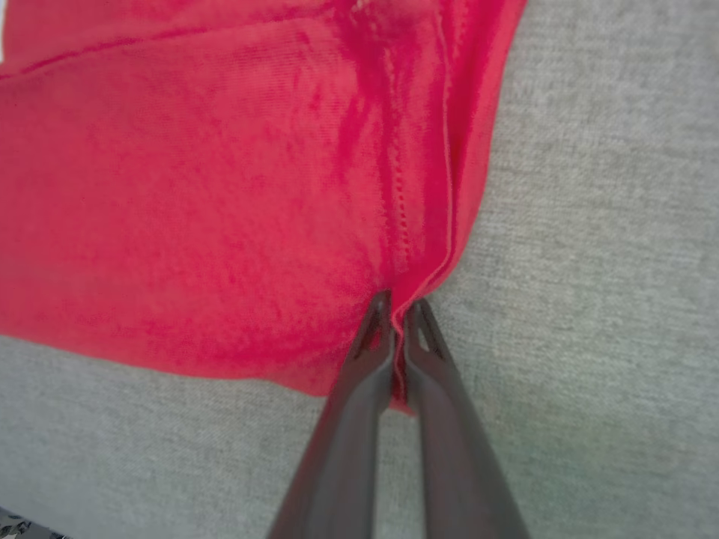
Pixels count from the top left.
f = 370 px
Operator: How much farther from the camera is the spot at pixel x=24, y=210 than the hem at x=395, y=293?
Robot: 0.9 inches
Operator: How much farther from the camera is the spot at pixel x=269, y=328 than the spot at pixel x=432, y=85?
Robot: 1.0 inches
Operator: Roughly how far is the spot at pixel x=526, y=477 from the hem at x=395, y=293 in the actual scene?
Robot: 2.4 inches
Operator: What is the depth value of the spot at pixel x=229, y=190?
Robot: 3.9 inches
